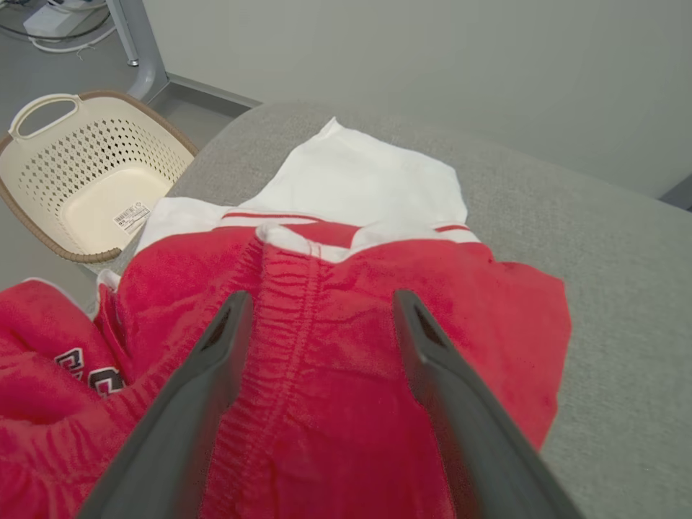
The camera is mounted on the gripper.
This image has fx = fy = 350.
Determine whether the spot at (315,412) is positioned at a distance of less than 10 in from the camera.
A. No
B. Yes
B.
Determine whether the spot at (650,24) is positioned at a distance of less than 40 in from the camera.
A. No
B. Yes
B.
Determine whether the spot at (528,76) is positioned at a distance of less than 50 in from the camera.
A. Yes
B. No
A.
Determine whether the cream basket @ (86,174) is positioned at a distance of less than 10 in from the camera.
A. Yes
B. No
B.
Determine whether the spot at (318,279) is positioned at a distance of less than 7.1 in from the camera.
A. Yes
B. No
A.
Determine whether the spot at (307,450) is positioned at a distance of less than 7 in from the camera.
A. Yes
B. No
A.
